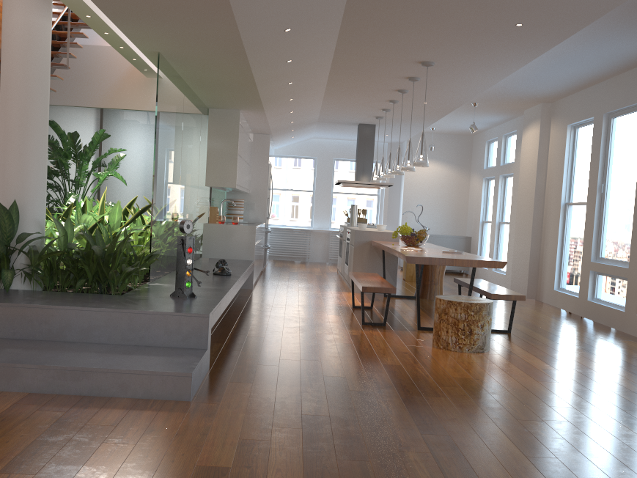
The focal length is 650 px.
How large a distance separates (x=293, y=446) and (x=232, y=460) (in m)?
0.32

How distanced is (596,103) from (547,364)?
13.2 ft

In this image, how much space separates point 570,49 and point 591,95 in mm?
1763

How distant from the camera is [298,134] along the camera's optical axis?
38.8 feet

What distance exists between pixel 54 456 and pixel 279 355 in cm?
219

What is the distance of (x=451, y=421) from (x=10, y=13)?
395cm

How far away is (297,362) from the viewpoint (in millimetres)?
4456

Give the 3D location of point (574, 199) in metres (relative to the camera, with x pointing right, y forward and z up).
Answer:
(3.25, 8.34, 0.50)

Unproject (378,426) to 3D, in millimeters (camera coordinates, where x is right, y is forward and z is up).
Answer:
(298, 3210, -928)

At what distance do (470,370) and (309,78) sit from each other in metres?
3.77

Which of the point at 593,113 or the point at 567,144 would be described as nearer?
the point at 593,113

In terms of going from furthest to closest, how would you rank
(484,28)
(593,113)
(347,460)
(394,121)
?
1. (394,121)
2. (593,113)
3. (484,28)
4. (347,460)

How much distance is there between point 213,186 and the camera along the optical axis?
8.26 metres

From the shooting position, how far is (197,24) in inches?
175

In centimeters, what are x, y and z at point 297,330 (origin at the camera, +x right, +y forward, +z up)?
(-18, 566, -80)

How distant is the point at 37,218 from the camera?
465 cm

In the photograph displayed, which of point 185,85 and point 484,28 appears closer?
point 484,28

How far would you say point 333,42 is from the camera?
5705mm

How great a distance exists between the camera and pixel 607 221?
24.1ft

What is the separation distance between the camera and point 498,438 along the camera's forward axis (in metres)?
3.15

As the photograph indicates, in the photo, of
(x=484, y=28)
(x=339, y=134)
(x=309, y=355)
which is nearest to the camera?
(x=309, y=355)

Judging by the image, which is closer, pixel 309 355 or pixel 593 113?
pixel 309 355

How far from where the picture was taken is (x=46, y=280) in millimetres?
4541
